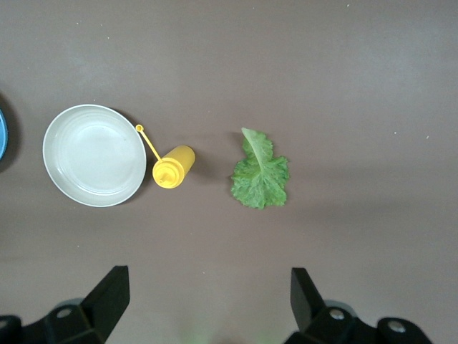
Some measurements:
Input: To end up at the yellow bottle at (170,168), should the leaf at (261,175) be nudged left or right?
Output: Left.
Input: Determine whether a 150 mm forward translation of the gripper moves the fingertips beyond the point level with the yellow bottle at (170,168). True or false?
Output: False.
Input: Considering only down and up in the image, which one brings the gripper closer to the leaf at (261,175)?
Output: Up.
Input: Assess: does a 200 mm forward motion of the gripper leave the fingertips short of the leaf at (261,175)? True or false?
Output: True.
